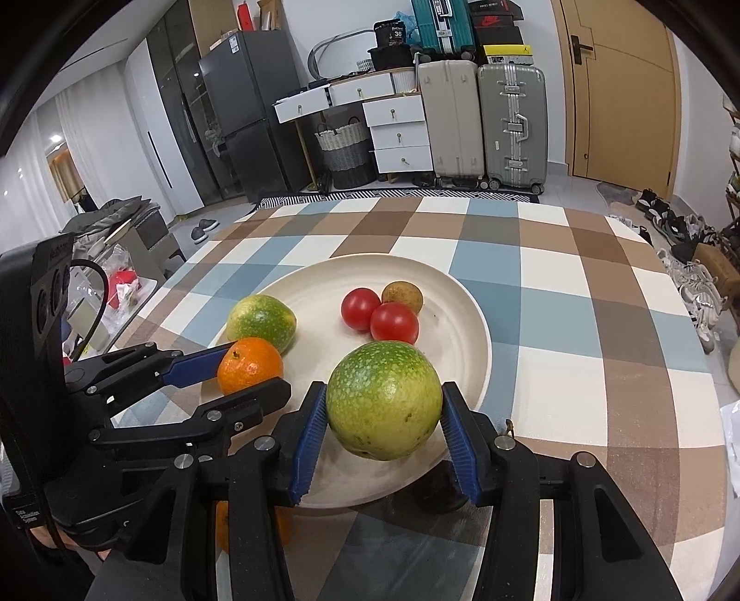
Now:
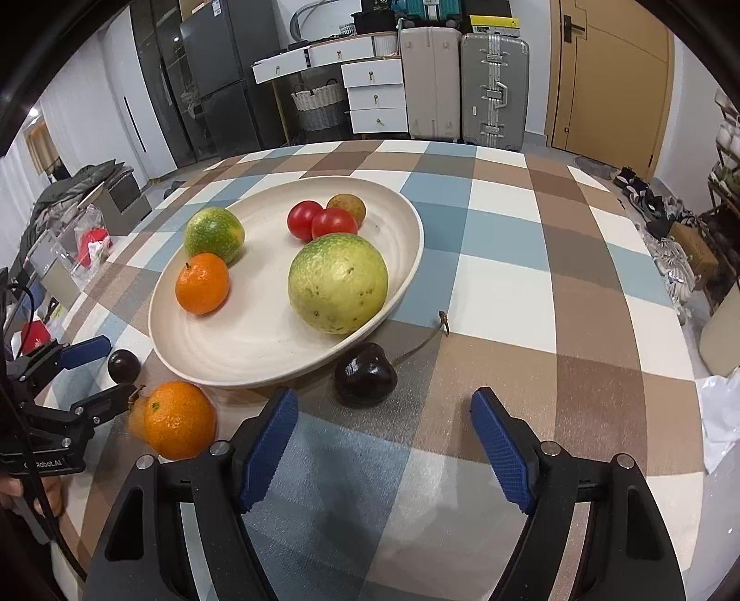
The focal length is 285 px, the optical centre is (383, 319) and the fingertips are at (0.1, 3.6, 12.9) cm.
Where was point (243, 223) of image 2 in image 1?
[293, 309]
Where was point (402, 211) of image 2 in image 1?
[461, 301]
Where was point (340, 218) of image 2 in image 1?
[401, 316]
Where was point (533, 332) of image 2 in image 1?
[587, 427]
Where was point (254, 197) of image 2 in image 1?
[299, 273]
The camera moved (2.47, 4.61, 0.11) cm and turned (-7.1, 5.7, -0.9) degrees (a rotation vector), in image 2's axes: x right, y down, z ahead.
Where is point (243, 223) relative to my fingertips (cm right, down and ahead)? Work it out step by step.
In image 1: (293, 309)
Lens distortion: too large to triangulate
Estimated depth ~ 24.3 cm
Right of the camera ~ -13.8 cm
Down from the camera ~ -9.4 cm
From the fingertips = (right, down, depth) - fingertips = (-13.8, -9.4, 24.3) - (0.1, 3.6, 12.9) = (-13.9, -13.0, 11.4) cm
Between the fingers? no
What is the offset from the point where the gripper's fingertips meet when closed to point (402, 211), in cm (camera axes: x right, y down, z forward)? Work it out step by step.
In image 1: (461, 301)
Lens distortion: too large to triangulate
Estimated depth ~ 20.9 cm
Right of the camera ~ 1.5 cm
Down from the camera ~ -8.4 cm
From the fingertips = (right, down, depth) - fingertips = (1.5, -8.4, 20.9) - (0.1, 3.6, 12.9) = (1.4, -12.0, 8.0) cm
Between the fingers? no
